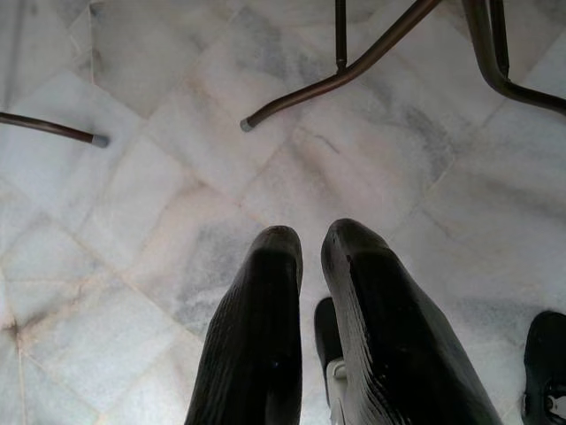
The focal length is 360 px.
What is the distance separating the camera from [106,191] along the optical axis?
2.512 feet

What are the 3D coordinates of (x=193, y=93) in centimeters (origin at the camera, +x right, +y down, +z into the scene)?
(-20.4, -26.1, 78.5)

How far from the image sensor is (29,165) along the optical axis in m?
0.82

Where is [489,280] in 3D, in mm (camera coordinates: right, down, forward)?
(360, 120, 632)

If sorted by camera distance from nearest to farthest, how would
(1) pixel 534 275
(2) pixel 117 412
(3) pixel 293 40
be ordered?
(1) pixel 534 275
(2) pixel 117 412
(3) pixel 293 40

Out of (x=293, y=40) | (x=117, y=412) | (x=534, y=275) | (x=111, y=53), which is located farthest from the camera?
(x=111, y=53)

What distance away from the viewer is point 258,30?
0.79 metres

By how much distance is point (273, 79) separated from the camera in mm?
757

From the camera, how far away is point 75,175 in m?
0.79

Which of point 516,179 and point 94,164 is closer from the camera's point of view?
point 516,179

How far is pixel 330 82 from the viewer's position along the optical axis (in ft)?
1.91

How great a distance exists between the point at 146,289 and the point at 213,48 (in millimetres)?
543

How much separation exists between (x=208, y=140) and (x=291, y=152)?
0.588 feet

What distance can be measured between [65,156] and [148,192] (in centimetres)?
23.6

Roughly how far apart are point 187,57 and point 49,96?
1.153ft

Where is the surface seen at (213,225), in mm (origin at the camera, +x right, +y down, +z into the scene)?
(-145, 26, 715)

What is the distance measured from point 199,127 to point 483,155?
0.57 m

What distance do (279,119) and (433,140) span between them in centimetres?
30.7

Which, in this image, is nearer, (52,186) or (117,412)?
(117,412)

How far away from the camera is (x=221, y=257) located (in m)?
0.70

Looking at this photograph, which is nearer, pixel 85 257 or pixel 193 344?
pixel 193 344

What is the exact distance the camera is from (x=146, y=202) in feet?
2.45

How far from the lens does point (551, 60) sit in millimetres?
682
